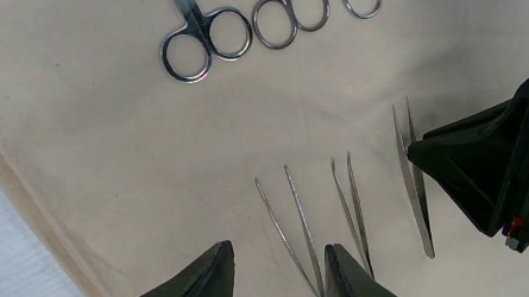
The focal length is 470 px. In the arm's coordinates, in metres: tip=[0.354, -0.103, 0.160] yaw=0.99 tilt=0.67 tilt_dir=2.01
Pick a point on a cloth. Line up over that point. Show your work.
Cloth: pixel (127, 164)
Going straight down, the gripper lands at: (198, 156)
Gap right in the image ≈ -0.040 m
Gap up in the image ≈ -0.001 m
Image right, in the arm's axes = (cos(yaw), sin(yaw)) = (cos(0.99), sin(0.99)) = (0.549, 0.836)
Image up, in the arm's axes = (-sin(yaw), cos(yaw)) = (-0.836, 0.549)
Move = gap right * image right + gap up * image up = -0.040 * (0.549, 0.836) + (-0.001) * (-0.836, 0.549) = (-0.021, -0.034) m
Target = tip + move = (0.354, -0.103) + (-0.021, -0.034) = (0.333, -0.137) m
Distance to move = sqrt((-0.021)^2 + (-0.034)^2) = 0.040 m
Lined up before the move (within 0.02 m)? 0.040 >= 0.02, so no
